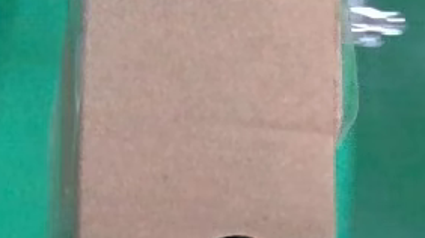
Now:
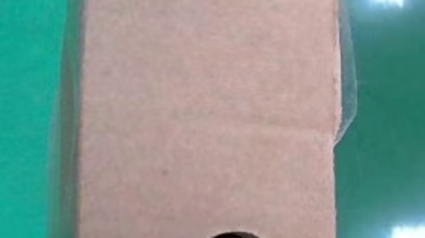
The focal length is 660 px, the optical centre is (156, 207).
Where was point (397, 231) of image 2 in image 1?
out of view
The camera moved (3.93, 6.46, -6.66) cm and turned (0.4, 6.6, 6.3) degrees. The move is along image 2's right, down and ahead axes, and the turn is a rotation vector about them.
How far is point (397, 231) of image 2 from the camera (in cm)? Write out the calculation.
In image 1: out of view, so can't triangulate
Estimated depth ≈ 72.6 cm
